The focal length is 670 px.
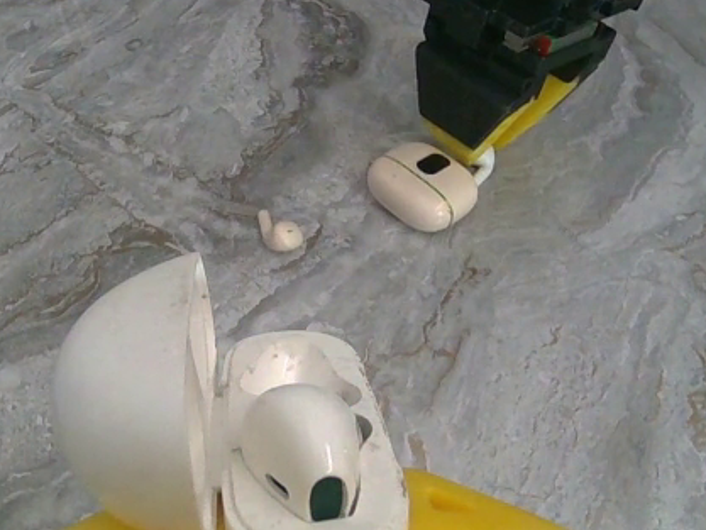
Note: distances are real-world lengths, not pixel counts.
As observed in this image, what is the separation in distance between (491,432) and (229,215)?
0.166 m

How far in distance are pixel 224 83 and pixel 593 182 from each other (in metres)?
0.227

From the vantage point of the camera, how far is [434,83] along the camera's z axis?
304mm

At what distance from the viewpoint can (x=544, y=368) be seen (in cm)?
30.1

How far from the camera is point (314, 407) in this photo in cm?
7.0

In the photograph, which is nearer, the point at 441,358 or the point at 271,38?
the point at 441,358

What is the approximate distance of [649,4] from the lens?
0.515m

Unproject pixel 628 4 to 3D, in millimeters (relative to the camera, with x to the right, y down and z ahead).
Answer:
(121, -115, 303)

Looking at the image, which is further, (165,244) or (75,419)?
(165,244)

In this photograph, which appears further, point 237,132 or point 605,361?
point 237,132

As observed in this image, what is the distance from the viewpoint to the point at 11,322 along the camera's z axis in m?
0.289

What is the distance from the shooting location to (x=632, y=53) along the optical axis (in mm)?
469

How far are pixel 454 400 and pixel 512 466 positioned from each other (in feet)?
0.113

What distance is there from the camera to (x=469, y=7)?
275 mm

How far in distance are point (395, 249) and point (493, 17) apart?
118 millimetres

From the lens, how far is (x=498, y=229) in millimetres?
352

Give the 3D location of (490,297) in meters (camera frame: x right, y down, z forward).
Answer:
(0.065, 0.015, 0.323)

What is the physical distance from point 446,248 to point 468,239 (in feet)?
0.044

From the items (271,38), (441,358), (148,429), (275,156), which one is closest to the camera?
(148,429)

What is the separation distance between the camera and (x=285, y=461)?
0.068 meters

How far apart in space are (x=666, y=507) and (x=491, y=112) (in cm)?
17.3

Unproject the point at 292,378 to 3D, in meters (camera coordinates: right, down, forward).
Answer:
(-0.007, 0.014, 0.080)

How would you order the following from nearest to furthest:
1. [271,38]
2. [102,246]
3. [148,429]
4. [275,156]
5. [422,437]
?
[148,429] → [422,437] → [102,246] → [275,156] → [271,38]
